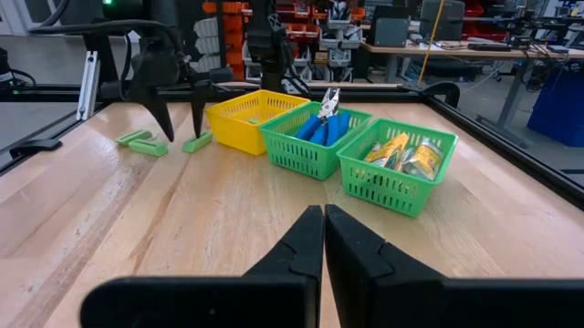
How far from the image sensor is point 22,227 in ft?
0.990

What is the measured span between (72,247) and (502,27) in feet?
14.313

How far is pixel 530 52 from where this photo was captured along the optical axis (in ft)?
7.372

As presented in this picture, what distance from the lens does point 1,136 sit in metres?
0.491

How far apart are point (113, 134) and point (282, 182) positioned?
33.0cm

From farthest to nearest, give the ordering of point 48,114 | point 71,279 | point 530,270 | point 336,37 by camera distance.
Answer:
point 336,37 > point 48,114 > point 530,270 > point 71,279

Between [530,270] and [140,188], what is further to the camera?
[140,188]

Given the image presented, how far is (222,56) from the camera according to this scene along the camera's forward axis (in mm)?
2652

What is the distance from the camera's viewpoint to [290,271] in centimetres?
6.0

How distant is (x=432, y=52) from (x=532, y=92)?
4.702 ft

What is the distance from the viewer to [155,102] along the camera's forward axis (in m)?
0.418

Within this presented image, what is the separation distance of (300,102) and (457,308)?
0.501 m

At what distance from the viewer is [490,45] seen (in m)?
2.311

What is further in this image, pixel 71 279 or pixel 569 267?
pixel 569 267

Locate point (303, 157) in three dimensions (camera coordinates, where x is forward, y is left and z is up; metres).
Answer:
(0.377, -0.012, 0.012)

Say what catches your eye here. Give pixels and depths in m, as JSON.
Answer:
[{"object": "blue-handled tools", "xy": [319, 123], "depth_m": 0.417}]

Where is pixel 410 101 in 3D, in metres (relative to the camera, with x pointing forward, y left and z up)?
(0.722, -0.285, 0.159)

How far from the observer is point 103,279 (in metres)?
0.248
